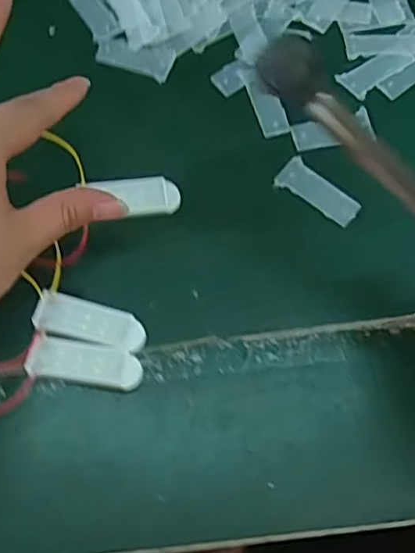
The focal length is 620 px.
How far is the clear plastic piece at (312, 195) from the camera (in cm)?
35.8
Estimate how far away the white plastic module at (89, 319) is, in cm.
33.2
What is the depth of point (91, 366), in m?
0.319
